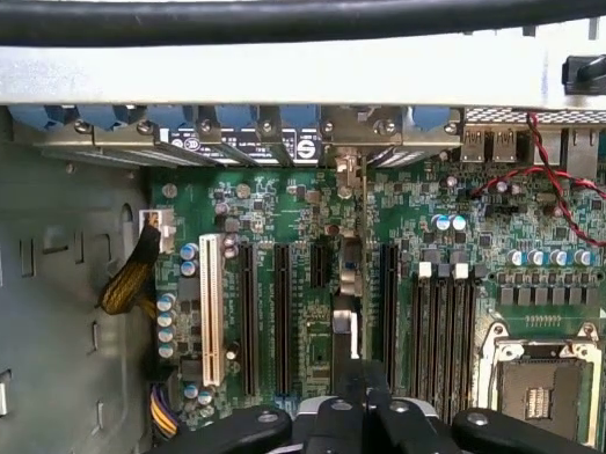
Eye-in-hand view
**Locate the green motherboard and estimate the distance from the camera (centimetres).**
<442, 196>, 26.2 cm

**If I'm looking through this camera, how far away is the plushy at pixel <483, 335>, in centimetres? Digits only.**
can't see any plushy

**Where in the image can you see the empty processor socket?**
<539, 394>

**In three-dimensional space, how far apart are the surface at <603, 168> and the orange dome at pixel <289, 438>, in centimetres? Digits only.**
orange dome not visible

